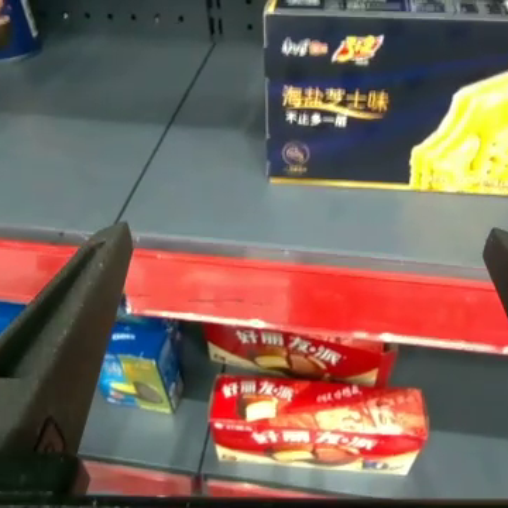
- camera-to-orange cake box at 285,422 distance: 484 millimetres.
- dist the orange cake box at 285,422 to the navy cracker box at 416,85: 368 millimetres.
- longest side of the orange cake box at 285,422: 226 millimetres.
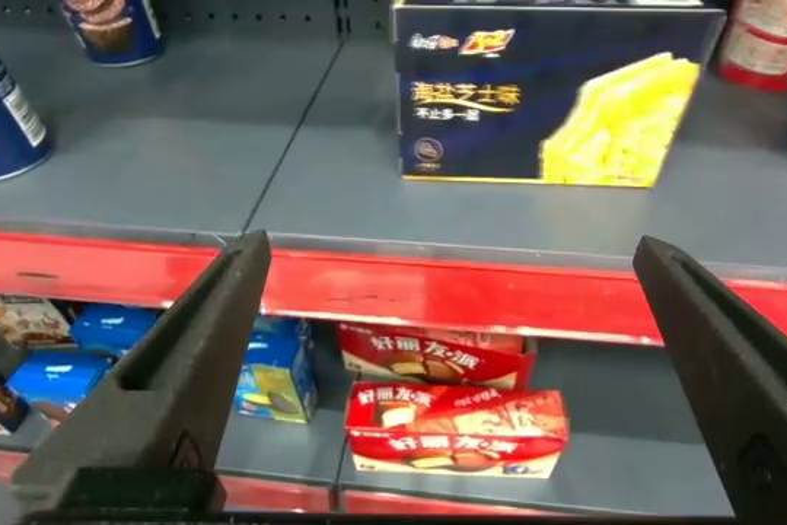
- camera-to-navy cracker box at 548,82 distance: 246 millimetres.
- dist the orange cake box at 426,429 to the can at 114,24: 465 millimetres.
